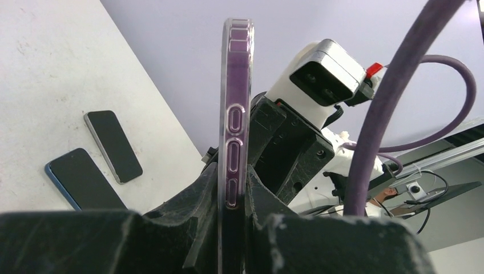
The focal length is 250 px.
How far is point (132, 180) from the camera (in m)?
0.48
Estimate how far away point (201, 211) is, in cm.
7.8
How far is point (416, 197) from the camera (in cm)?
77.6
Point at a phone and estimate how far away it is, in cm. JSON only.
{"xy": [73, 171], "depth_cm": 36.8}
